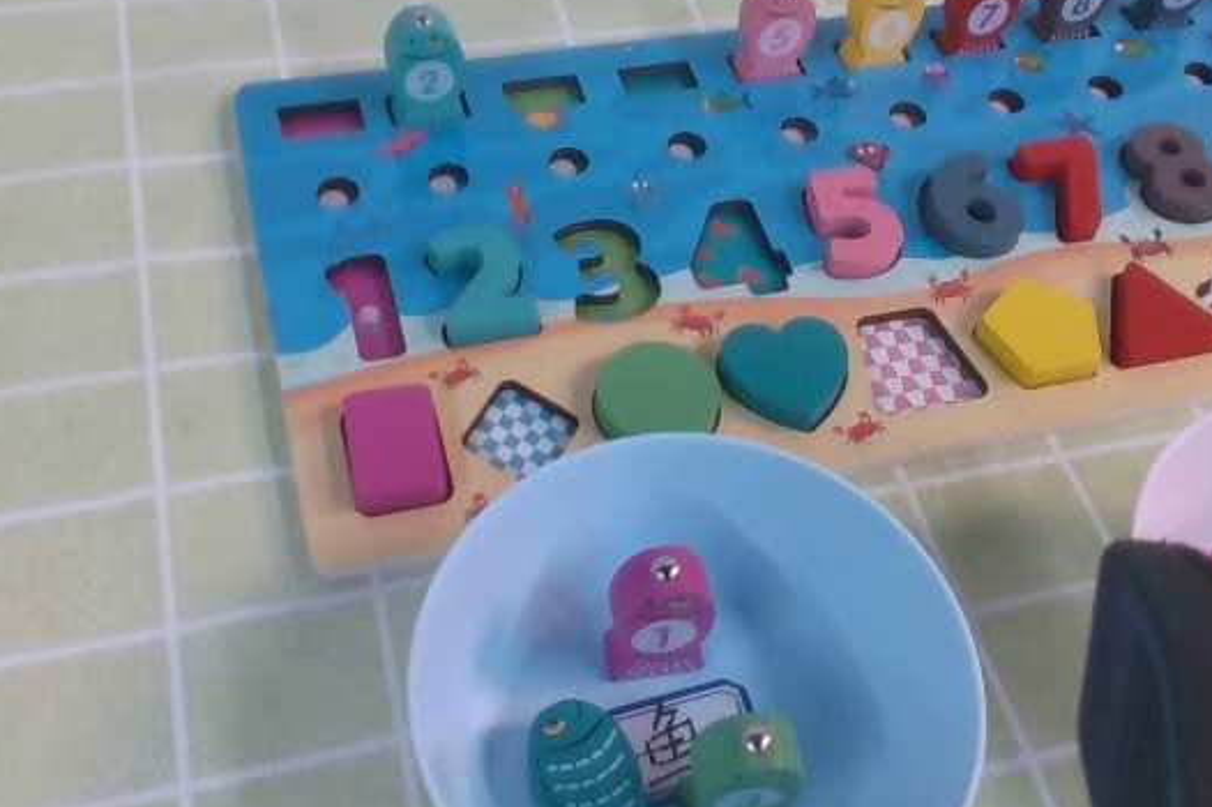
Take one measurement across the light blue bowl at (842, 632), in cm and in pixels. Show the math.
Real size ≈ 11.6 cm
Edge pixels: (411, 661), (975, 661)
Size in the image = 975 − 411 = 564 px
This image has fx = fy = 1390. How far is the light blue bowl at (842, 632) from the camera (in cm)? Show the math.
Distance = focal length × real size ÷ size in the image = 1390 × 11.6 ÷ 564 = 28.6 cm
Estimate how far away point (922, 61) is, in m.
0.490
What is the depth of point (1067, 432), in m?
0.396
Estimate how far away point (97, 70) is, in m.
0.422
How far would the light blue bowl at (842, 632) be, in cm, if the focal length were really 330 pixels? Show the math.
Distance = focal length × real size ÷ size in the image = 330 × 11.6 ÷ 564 = 6.8 cm
